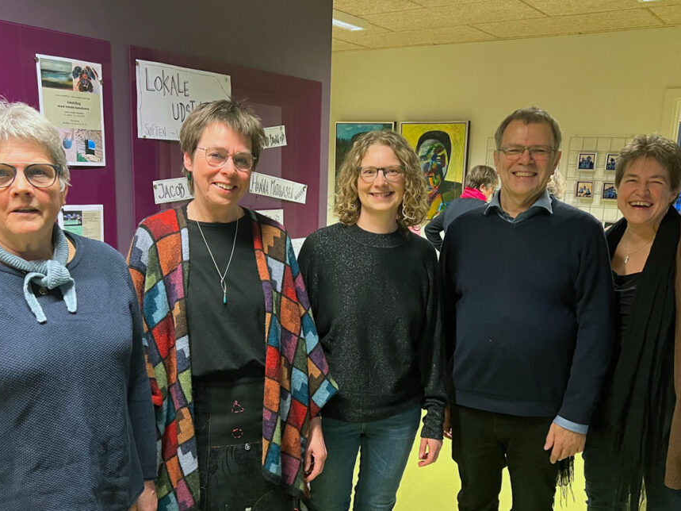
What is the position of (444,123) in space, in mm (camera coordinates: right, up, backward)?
(1149, 1462, -5797)

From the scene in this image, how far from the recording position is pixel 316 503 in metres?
1.61

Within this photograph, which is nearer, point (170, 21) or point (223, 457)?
point (223, 457)

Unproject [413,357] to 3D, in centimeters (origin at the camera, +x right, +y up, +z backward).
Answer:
(22, -31, -157)

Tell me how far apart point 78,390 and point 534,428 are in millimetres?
1280

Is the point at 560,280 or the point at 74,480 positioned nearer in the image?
the point at 74,480

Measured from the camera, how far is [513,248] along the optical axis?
1.58m

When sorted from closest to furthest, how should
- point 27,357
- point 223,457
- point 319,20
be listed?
point 27,357 → point 223,457 → point 319,20

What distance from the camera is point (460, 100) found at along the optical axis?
225 inches

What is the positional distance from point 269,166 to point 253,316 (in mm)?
1044

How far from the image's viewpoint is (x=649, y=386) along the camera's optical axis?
1.59 m

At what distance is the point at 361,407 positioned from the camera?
1515mm

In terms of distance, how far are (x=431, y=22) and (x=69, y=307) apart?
4.47 m

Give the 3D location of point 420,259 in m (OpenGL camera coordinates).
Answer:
(0.24, -0.01, -1.57)

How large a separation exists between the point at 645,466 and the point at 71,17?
2.21 meters

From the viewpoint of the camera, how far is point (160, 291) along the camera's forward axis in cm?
125

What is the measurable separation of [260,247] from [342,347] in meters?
0.38

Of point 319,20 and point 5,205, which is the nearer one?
point 5,205

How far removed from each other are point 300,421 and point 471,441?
600 millimetres

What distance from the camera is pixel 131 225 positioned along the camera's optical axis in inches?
69.3

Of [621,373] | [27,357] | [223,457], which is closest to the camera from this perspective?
[27,357]

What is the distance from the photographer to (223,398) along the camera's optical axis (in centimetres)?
132

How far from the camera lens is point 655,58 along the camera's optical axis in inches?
187
